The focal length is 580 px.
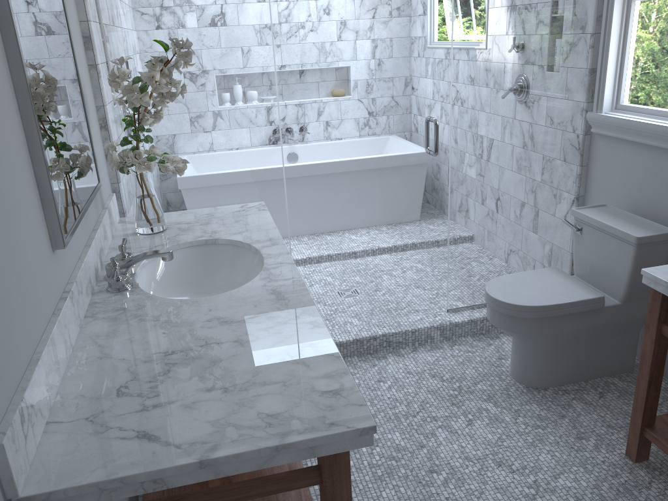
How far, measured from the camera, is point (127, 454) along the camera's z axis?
1042 millimetres

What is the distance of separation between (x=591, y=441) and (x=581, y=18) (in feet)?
15.1

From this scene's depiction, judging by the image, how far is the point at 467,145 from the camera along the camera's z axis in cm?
592

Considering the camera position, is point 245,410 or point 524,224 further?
point 524,224

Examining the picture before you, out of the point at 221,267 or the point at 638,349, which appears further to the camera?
the point at 638,349

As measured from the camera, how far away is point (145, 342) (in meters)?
1.43

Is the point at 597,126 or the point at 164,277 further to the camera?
the point at 597,126

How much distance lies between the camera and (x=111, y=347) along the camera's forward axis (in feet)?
4.64

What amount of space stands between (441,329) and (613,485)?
115cm

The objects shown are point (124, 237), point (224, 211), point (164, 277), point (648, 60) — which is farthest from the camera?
point (648, 60)

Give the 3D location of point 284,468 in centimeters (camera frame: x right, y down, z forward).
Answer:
(-17, 75, 200)

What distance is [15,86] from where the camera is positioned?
130cm

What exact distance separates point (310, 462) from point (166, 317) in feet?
3.36

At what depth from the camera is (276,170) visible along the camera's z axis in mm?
5649

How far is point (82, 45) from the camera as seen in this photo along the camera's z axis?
88.3 inches

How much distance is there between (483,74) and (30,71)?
205 inches

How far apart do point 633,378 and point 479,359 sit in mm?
693

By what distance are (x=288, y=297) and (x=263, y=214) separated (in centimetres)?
84

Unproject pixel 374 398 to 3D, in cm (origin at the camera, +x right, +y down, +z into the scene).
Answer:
(18, 67, 263)

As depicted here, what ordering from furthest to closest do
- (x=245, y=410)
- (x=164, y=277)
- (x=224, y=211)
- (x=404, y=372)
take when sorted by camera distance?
(x=404, y=372), (x=224, y=211), (x=164, y=277), (x=245, y=410)

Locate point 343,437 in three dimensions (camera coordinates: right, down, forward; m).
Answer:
(0.02, 0.35, 1.07)

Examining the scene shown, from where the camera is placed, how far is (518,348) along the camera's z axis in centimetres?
264

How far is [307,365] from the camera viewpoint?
129 cm
